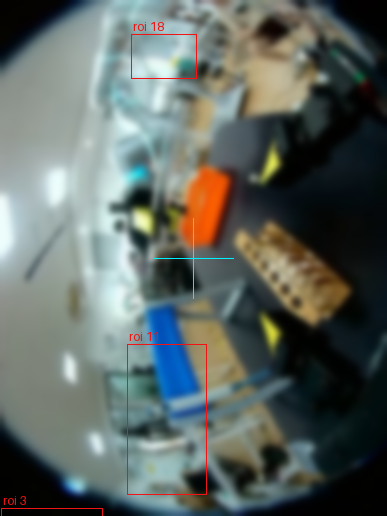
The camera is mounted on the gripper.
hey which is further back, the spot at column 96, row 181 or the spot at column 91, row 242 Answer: The spot at column 91, row 242.
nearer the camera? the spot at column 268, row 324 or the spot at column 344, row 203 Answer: The spot at column 268, row 324.
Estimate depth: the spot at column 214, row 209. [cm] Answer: ~59.0 centimeters.
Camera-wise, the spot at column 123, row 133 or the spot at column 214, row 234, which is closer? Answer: The spot at column 214, row 234.
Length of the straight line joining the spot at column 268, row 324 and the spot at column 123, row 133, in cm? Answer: ~546.5 centimeters.
